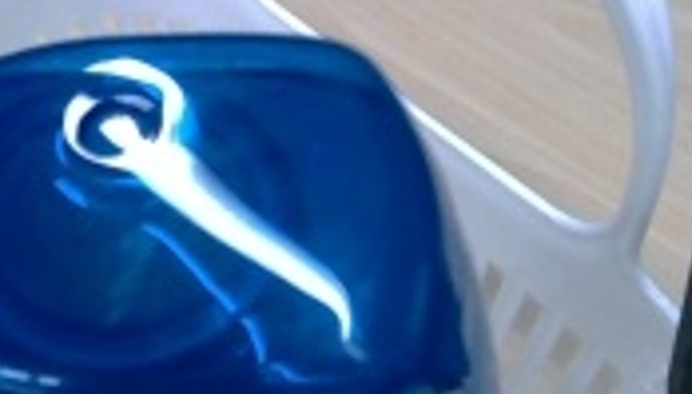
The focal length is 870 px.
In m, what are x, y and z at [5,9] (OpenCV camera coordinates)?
(-0.070, -0.039, 0.169)

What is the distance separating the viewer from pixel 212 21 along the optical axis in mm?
175

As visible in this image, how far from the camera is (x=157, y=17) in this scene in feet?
0.585

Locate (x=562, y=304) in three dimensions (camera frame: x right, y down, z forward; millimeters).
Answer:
(34, 17, 150)

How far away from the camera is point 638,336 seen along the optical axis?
0.457ft

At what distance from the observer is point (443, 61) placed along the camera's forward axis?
11.87 inches

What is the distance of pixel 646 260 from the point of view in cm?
26.2

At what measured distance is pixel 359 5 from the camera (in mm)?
315

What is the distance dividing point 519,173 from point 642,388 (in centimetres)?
13.8

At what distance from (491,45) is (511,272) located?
16.5 cm

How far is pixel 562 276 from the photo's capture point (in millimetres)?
147

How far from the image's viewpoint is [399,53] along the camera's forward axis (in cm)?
30.2

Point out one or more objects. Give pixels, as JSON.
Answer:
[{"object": "blue lid", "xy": [129, 224]}]
